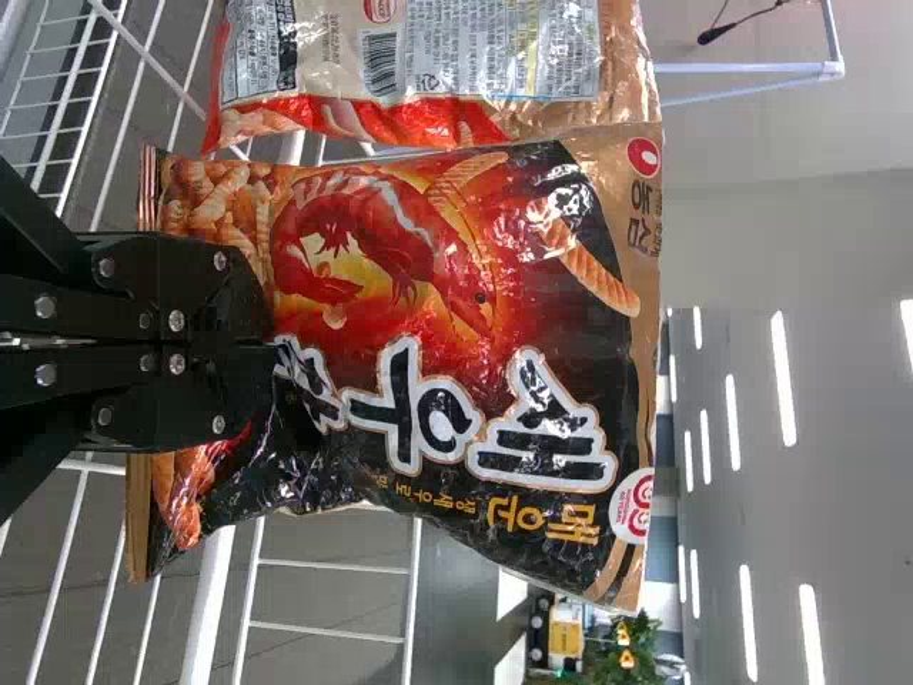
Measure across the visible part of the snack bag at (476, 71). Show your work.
Actual size ~ 19.7 cm
Edge pixels: (213, 76), (651, 68)
Size in the image = sqrt((651 - 213)**2 + (76 - 68)**2) = 438 px
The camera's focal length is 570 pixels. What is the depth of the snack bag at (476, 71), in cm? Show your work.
Depth = focal length * actual size / size in the image = 570 * 19.7 / 438 = 25.6 cm
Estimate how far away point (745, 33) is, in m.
1.40
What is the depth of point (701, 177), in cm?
131.8
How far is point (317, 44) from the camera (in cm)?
25.3
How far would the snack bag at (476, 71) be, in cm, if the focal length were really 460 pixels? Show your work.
Depth = focal length * actual size / size in the image = 460 * 19.7 / 438 = 20.7 cm
